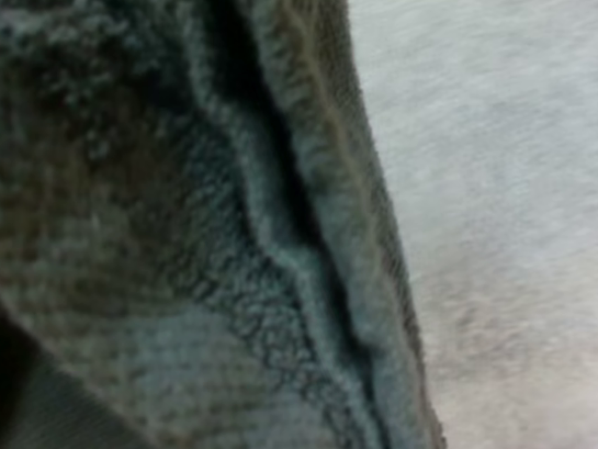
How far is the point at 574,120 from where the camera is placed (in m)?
0.242

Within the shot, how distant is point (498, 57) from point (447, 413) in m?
0.130

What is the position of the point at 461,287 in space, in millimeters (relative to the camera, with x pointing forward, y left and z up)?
(241, -59, -23)

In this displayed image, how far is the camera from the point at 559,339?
0.810ft

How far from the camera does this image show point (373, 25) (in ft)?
0.754

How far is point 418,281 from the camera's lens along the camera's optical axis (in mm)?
239

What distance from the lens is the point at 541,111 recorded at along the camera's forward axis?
240 mm

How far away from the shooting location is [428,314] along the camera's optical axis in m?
0.240

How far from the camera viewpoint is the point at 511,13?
0.236 m

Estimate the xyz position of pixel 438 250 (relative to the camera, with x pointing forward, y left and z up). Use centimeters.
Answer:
(23.9, -5.0, -0.9)

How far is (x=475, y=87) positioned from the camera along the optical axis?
236mm

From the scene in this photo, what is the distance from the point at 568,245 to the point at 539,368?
0.155 feet

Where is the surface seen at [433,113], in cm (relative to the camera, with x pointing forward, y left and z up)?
(23.5, -4.8, 3.9)

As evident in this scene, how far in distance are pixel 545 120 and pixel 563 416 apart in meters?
0.112

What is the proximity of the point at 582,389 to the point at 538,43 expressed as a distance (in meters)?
0.130

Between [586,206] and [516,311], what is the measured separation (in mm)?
47

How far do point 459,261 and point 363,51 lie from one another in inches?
3.22

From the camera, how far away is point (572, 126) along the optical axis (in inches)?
9.53
